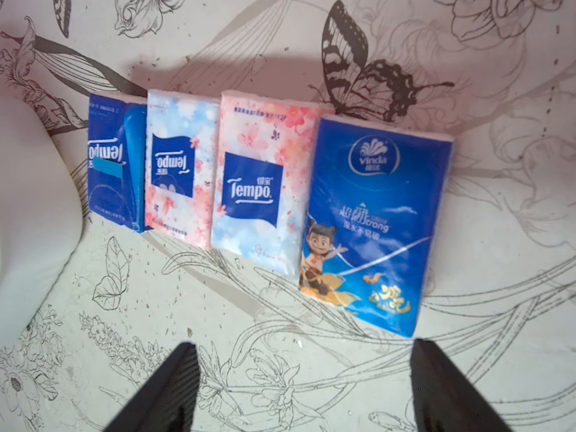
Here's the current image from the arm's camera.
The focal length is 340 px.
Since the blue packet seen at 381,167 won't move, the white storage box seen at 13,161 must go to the right in the image to meet it.
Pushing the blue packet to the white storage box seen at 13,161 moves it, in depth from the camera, farther
